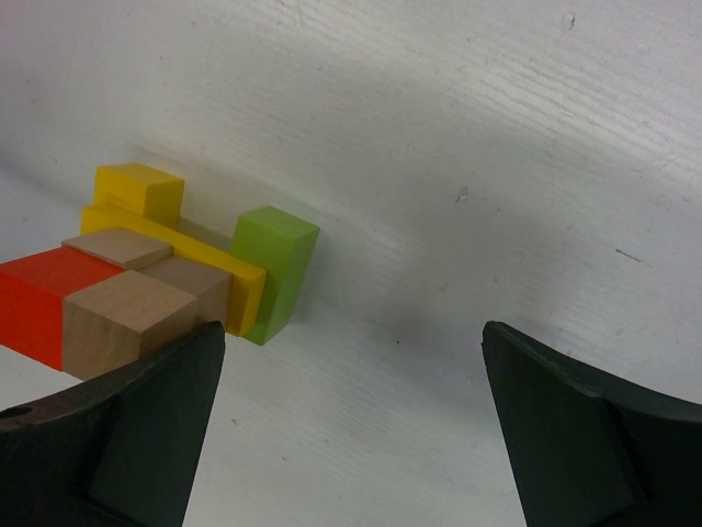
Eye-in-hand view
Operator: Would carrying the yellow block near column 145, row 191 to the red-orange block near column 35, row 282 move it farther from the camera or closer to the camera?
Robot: closer
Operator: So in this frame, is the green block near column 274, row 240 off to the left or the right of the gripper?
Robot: left
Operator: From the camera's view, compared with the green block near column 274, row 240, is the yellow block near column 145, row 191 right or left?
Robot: left
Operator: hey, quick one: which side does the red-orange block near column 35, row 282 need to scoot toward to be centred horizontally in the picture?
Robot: right
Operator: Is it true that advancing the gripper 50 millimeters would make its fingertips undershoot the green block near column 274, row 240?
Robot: no
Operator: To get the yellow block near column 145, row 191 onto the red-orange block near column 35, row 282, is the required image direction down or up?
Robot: down
